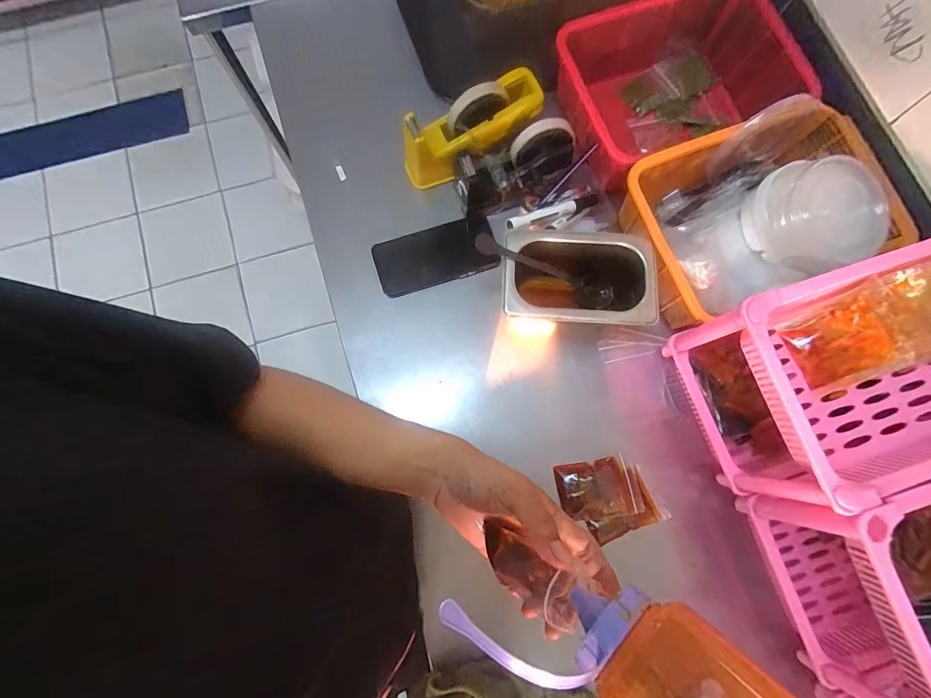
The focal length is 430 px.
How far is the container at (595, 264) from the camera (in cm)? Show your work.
Opposite edges: (502, 273), (657, 280)
True size across the view ≈ 19.3 cm
Size in pixels = √((657 − 502)² + (280 − 273)²) = 155 px
Distance = focal length × true size / size in pixels = 430 × 19.3 / 155 = 53.5 cm
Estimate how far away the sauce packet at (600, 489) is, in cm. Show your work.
Opposite edges: (559, 499), (631, 484)
True size across the view ≈ 9.1 cm
Size in pixels = √((631 − 559)² + (499 − 484)²) = 74 px
Distance = focal length × true size / size in pixels = 430 × 9.1 / 74 = 52.9 cm
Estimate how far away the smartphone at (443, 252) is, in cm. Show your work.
Opposite edges: (375, 269), (493, 233)
True size across the view ≈ 16.9 cm
Size in pixels = √((493 − 375)² + (269 − 233)²) = 123 px
Distance = focal length × true size / size in pixels = 430 × 16.9 / 123 = 59.1 cm
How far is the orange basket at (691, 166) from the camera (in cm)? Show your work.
Opposite edges: (621, 228), (864, 137)
True size across the view ≈ 33.4 cm
Size in pixels = √((864 − 621)² + (228 − 137)²) = 259 px
Distance = focal length × true size / size in pixels = 430 × 33.4 / 259 = 55.5 cm
